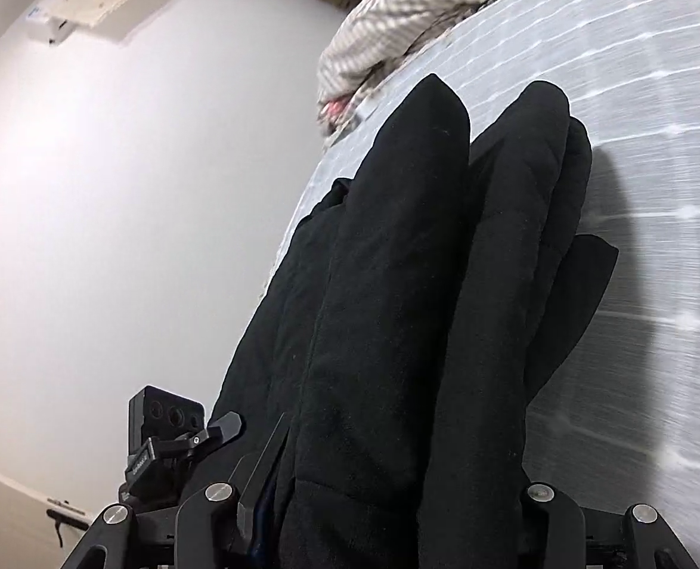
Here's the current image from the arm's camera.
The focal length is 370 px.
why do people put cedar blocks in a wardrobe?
To help keep moths away
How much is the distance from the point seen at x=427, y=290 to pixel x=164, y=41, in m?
1.576 metres.
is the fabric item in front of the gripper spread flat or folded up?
It's folded up into thick layers.
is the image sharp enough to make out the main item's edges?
Yes, its edges are clear against the lighter background, though the dark areas show little detail.
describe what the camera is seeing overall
A folded black cloth item sits between the gripper's dark jaws, over a pale surface with a grid pattern. A striped, crumpled fabric is at the top, and a plain white wall fills the left side. Another black device is visible at the lower left, and the view is tilted.
